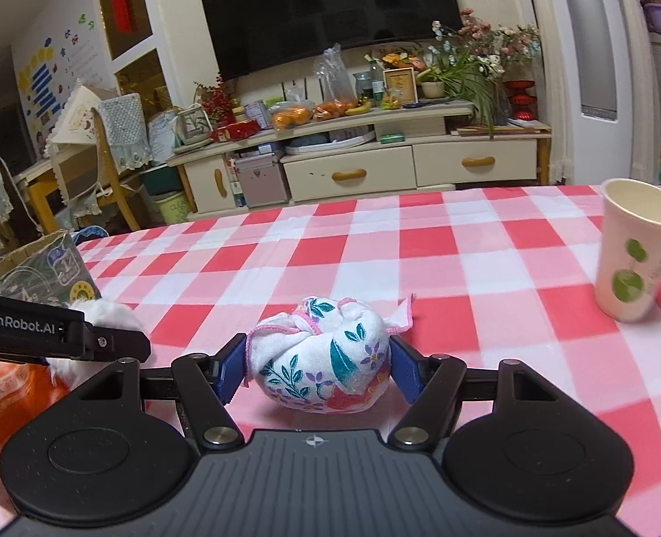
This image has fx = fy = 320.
Q1. Which is further into the scene, the spot at (401, 32) or the spot at (374, 282)?
A1. the spot at (401, 32)

Q2. Is the camera more than 10 centimeters away from the spot at (438, 247)?
A2. yes

Q3. Estimate the camera's range to the spot at (398, 87).
A3. 110.9 centimeters

Q4. Let me check the distance from the spot at (401, 32) to the spot at (427, 0).
A4. 19.8 centimeters

Q5. Is the spot at (427, 0) further away from the camera than the spot at (298, 53)?
A5. no

Q6. I want to know how far the spot at (431, 135) is from the camera.
A6. 112.1 centimeters

